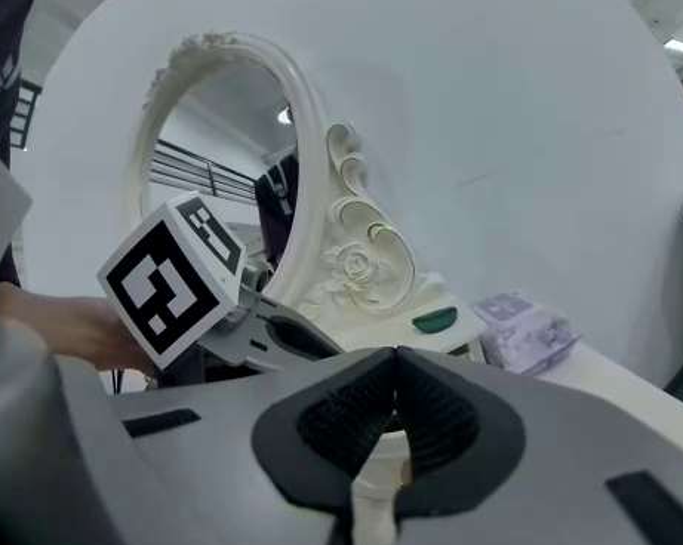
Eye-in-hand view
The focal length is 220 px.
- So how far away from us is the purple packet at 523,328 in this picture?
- 7.9 inches
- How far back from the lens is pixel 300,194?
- 13.9 inches
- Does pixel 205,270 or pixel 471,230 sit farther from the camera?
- Pixel 471,230
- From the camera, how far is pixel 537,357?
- 7.3 inches
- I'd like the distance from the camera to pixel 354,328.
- 14.8 inches
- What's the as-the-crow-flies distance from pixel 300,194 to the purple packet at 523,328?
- 14.4 inches
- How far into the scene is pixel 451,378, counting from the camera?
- 2.8 inches
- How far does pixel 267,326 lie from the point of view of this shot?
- 7.0 inches
